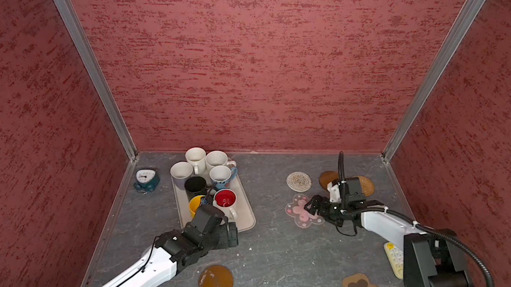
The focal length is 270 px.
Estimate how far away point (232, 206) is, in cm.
96.6
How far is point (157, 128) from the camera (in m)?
1.17
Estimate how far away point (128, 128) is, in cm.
117.2
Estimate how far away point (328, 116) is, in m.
1.11
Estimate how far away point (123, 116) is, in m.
1.13
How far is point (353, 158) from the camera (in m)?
1.23
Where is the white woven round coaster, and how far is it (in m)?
(299, 182), 1.129 m
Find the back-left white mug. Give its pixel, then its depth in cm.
(180, 170), 107.8 cm
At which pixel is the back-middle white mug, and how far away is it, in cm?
(196, 156), 112.4 cm
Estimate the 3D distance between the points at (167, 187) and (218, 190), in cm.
25.2
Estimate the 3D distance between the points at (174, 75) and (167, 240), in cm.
65.2
